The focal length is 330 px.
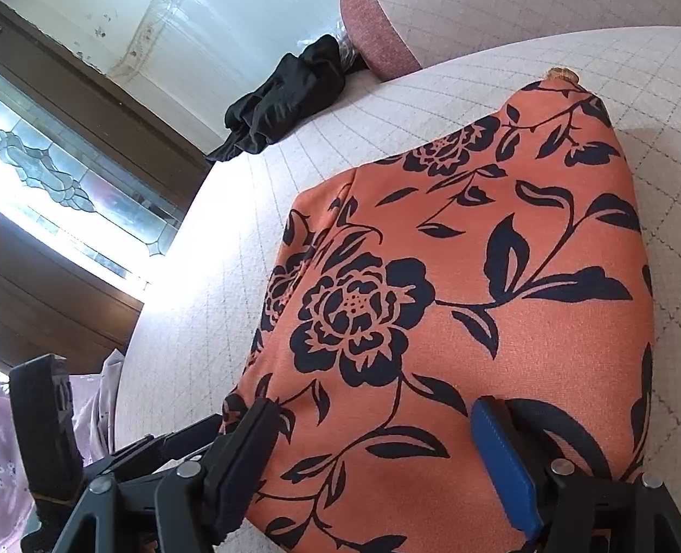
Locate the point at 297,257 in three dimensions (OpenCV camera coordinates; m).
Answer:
(-0.030, -0.013, 0.232)

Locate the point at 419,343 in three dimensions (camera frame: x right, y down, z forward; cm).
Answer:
(3.2, 2.8, 13.3)

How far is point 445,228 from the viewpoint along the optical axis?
15.5 centimetres

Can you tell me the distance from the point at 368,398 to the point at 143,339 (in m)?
0.59

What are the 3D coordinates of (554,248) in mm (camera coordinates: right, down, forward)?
(81, -13, 109)

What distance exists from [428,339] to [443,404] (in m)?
0.03

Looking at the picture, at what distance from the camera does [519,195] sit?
135 millimetres

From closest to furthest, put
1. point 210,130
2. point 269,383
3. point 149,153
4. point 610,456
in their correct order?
point 610,456 < point 269,383 < point 149,153 < point 210,130

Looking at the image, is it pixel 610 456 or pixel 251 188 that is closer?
pixel 610 456

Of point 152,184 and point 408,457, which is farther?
point 152,184

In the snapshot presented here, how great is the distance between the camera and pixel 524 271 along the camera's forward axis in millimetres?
115

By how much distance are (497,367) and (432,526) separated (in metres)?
0.06

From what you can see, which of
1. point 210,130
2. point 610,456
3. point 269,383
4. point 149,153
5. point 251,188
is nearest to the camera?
point 610,456

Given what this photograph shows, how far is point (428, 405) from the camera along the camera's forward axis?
0.12 metres

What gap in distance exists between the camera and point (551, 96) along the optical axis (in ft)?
0.47

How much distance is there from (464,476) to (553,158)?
14.7 cm

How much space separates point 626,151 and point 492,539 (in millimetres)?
240

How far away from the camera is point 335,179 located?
0.25 meters

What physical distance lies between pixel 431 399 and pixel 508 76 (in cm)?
33.8

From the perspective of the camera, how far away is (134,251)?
952 millimetres

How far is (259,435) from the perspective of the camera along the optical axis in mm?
91

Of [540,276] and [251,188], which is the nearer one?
[540,276]

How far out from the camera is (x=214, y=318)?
37.7cm
